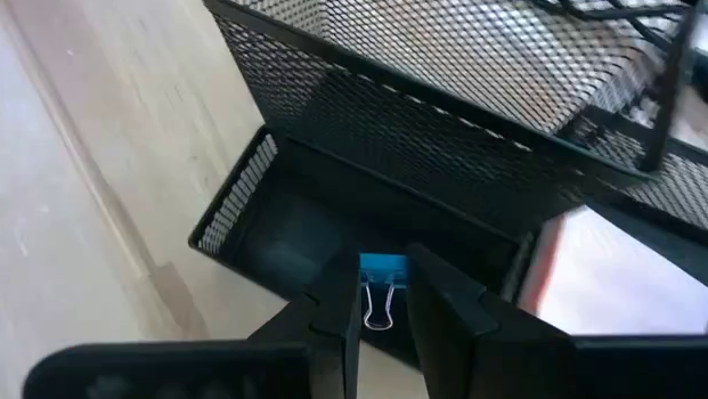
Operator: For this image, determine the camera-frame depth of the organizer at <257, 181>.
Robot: Roughly 16.3 centimeters.
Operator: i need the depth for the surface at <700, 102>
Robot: Roughly 18.4 centimeters.
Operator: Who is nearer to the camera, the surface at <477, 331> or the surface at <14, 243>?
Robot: The surface at <477, 331>.
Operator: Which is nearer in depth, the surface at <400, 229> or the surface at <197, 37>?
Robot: The surface at <400, 229>.
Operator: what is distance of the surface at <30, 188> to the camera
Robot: Roughly 17.2 centimeters.
